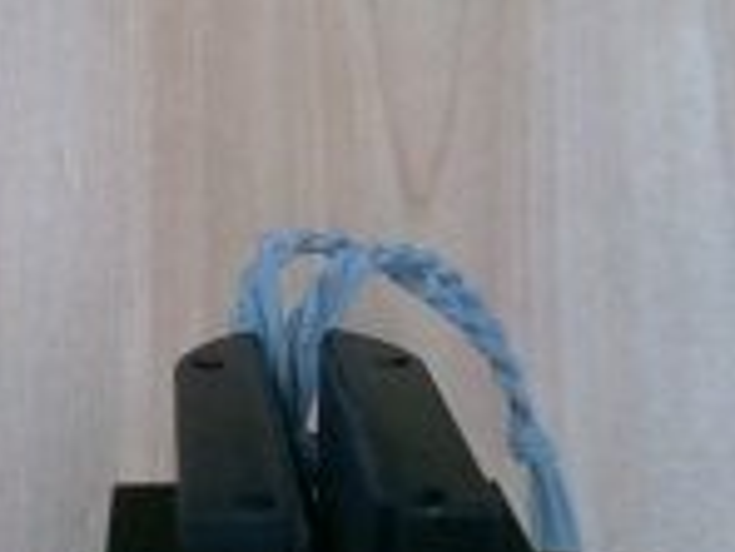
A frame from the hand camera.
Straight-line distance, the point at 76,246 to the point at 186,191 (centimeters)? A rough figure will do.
2 cm

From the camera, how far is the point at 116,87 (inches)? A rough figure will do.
7 in

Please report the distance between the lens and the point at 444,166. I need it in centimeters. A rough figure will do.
18 cm

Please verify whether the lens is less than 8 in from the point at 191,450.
yes

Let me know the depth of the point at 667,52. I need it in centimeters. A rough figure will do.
19 cm

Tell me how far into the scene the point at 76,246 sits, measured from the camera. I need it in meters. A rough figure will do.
0.17 m

